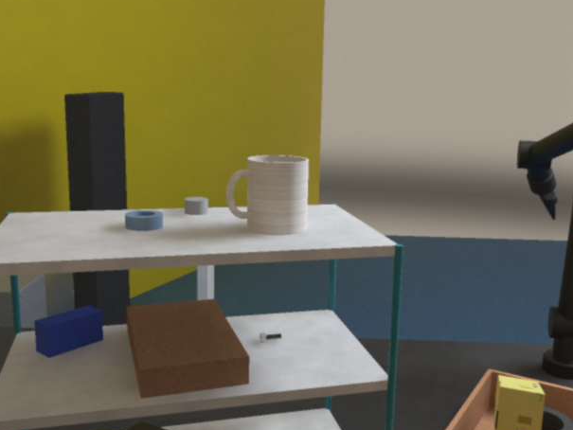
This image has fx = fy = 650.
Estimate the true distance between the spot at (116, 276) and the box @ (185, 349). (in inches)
80.0 inches

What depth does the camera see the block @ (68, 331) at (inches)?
38.4 inches

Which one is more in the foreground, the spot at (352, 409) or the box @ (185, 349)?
The box @ (185, 349)

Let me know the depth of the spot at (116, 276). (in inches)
111.7 inches

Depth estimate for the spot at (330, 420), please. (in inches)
45.9 inches

